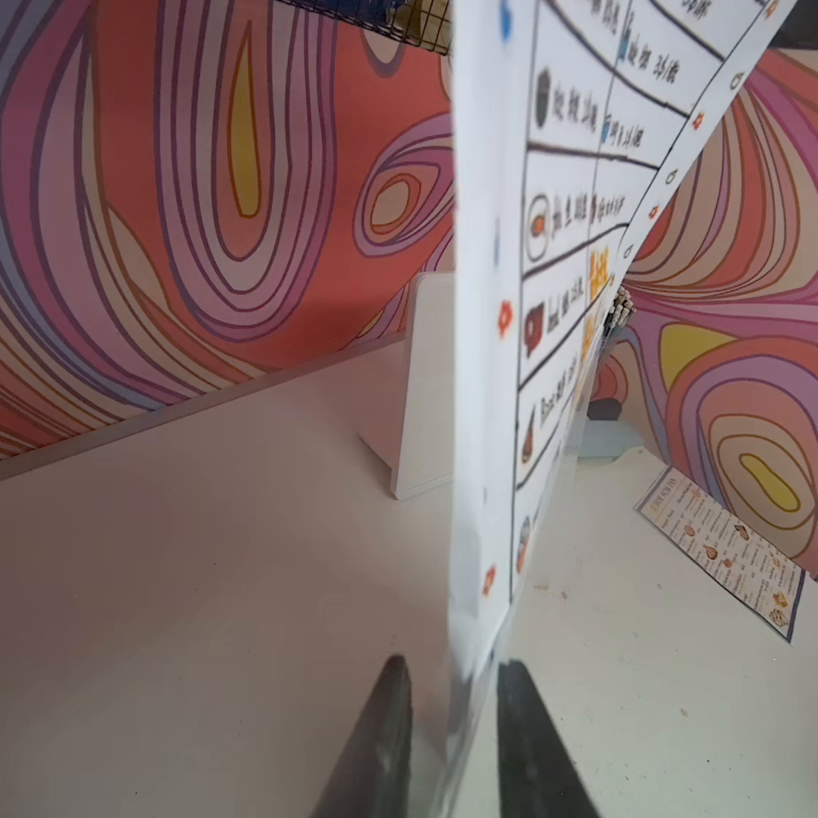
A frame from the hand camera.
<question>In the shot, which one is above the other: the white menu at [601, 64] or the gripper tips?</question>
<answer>the white menu at [601, 64]</answer>
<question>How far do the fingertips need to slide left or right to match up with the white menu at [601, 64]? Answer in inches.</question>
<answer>right by 1.0 inches</answer>
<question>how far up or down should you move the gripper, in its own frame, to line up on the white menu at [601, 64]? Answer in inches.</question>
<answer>up by 3.9 inches</answer>
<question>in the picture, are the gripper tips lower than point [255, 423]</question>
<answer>yes</answer>
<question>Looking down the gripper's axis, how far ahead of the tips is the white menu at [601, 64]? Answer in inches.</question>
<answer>1.3 inches</answer>
